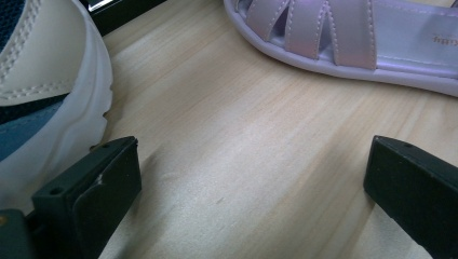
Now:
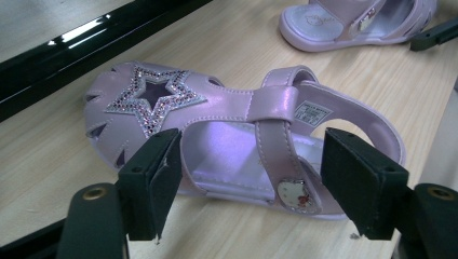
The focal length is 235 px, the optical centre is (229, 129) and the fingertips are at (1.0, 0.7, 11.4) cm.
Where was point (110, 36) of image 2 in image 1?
out of view
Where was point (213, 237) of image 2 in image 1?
[382, 127]
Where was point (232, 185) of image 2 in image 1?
[407, 62]
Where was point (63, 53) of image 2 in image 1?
out of view
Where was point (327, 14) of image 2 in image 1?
out of view
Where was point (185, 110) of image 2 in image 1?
out of view
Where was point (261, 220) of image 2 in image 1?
[441, 113]
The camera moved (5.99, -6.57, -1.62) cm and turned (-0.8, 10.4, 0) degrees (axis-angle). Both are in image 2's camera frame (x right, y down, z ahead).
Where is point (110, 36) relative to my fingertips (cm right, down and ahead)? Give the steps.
Same point in image 1: out of view, so can't triangulate
Depth by eye ≈ 17.3 cm
Right of the camera ≈ -8.8 cm
Down from the camera ≈ -7.0 cm
From the fingertips = (right, down, depth) - fingertips = (-8.8, -7.0, 17.3) - (1.0, 0.7, 11.4) = (-9.8, -7.7, 5.9) cm
If I closed now, would that point be between the fingertips? no
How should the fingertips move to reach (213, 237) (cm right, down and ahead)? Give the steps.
Same point in image 1: (382, 127)
Lens distortion: small
Corrected for the turn = (382, 127) rotated by (0.8, -10.4, 0) degrees = (327, 124)
Shift in x = 327 - 213 = 114 px
Pixels from centre = 327 - 229 = 98 px
Depth = (focal length · move right - pixels from centre · move ahead) / shift = (235 · 5.99 - 98 · (-1.62)) / 114 = (1407.65 - (-158.76)) / 114 = 1566.41 / 114 = 13.7 cm
Right of the camera = (x - centre x) · depth / focal length = (213 - 229) · 13.7 / 235 = -0.9 cm
Down from the camera = (y - centre y) · depth / focal length = (237 - 129) · 13.7 / 235 = 6.3 cm
From the fingertips = (right, down, depth) - fingertips = (-0.9, 6.3, 13.7) - (1.0, 0.7, 11.4) = (-1.9, 5.6, 2.3) cm
If I closed now, would that point be between the fingertips? no
